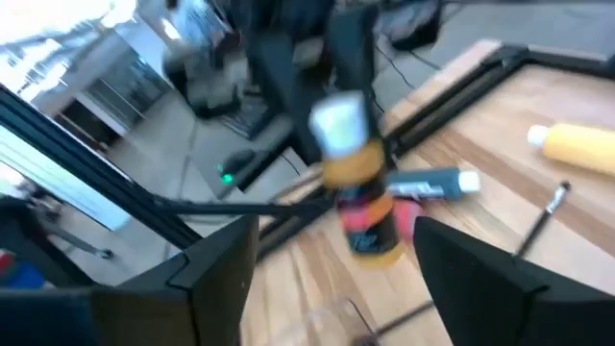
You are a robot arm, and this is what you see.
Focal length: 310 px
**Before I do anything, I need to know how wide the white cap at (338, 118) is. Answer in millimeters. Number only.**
29

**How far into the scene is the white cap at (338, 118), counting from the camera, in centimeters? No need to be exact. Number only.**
15

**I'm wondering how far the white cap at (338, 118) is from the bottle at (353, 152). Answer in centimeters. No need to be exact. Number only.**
2

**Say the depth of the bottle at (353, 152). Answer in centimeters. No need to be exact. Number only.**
16

